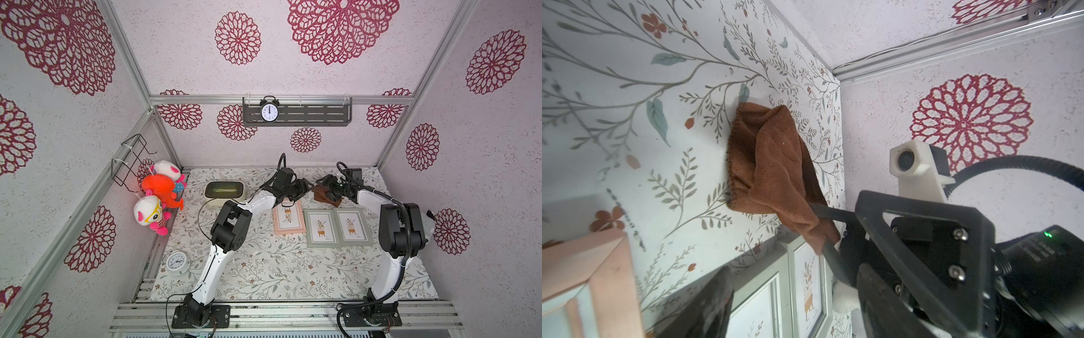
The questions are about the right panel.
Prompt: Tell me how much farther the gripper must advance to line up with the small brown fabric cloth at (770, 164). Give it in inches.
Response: 3.8 inches more.

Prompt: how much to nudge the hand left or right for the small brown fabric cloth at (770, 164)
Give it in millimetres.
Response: Probably 27 millimetres to the left.

